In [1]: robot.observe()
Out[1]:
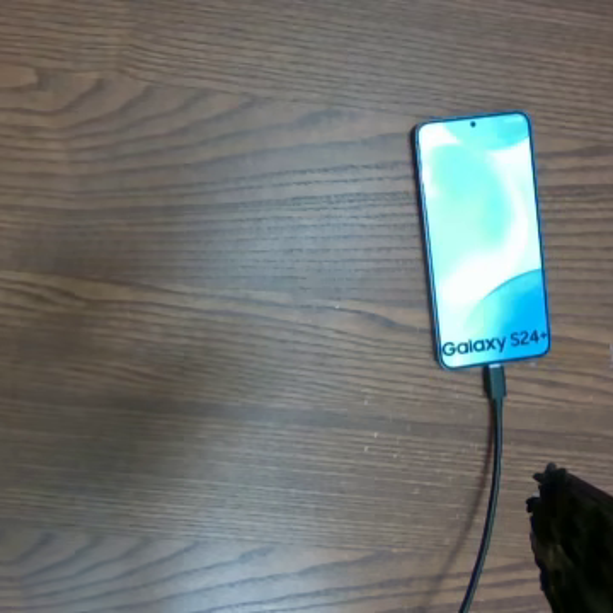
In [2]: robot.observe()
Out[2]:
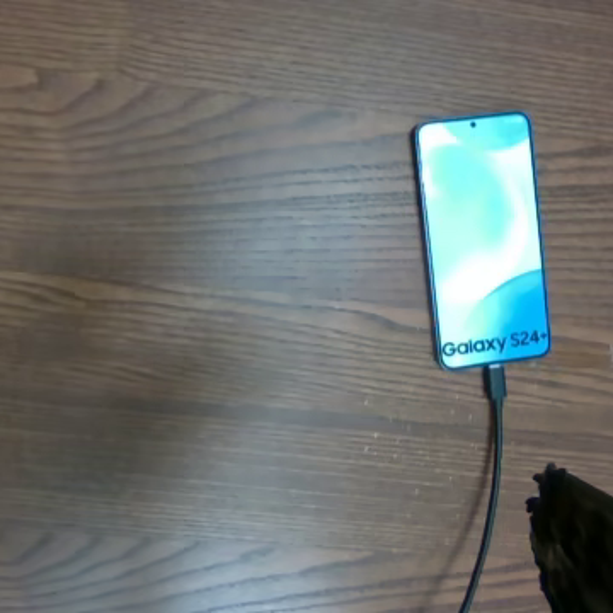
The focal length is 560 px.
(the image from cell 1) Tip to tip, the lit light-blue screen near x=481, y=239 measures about 6.0 inches.
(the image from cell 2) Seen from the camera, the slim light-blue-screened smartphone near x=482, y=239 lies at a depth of 13.7 inches.
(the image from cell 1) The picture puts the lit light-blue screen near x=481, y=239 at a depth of 13.7 inches.
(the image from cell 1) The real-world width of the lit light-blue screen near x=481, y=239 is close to 2.9 inches.
